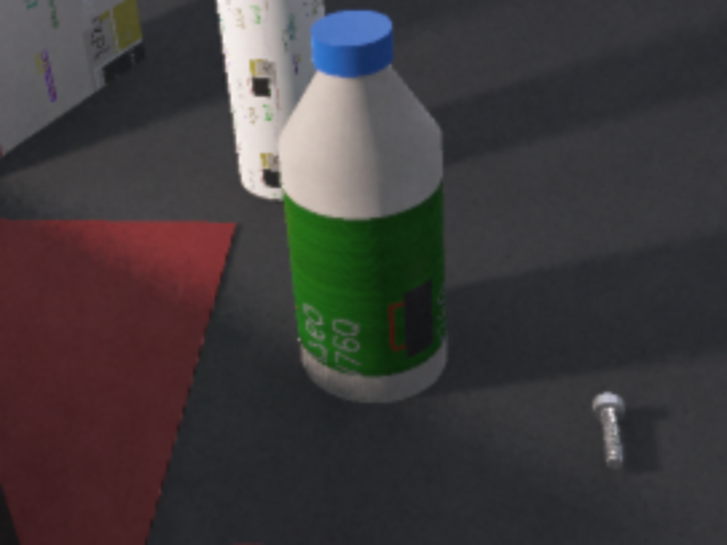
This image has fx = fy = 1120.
depth at the can near (x=266, y=46): 54.7 centimetres
more remote of the point at (x=256, y=1) and the point at (x=572, y=479): The point at (x=256, y=1)
range the point at (x=256, y=1) to the can near (x=266, y=46): 2.5 centimetres
the bottle near (x=366, y=218) camera depth: 43.2 centimetres
the point at (x=197, y=326) depth estimate: 53.0 centimetres
